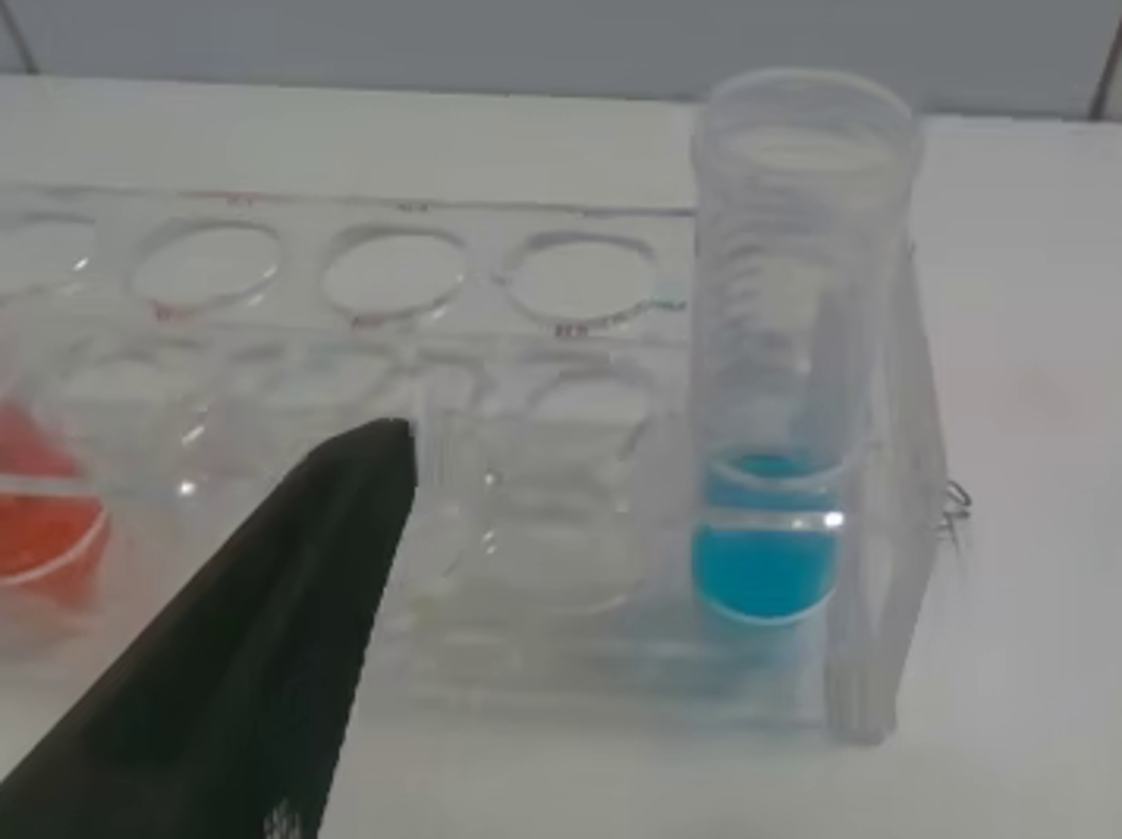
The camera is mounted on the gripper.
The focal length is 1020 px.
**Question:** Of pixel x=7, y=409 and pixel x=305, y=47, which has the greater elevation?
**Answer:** pixel x=7, y=409

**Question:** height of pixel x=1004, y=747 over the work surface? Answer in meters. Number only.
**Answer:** 0.000

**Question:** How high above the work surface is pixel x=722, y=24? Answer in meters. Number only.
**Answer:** 0.031

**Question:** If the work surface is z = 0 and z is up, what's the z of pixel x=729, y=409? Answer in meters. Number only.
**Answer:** 0.075

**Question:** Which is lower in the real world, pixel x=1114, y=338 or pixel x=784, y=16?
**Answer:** pixel x=1114, y=338

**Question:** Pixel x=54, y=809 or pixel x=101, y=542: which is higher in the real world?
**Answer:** pixel x=54, y=809

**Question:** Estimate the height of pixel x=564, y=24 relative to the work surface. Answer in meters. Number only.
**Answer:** 0.029

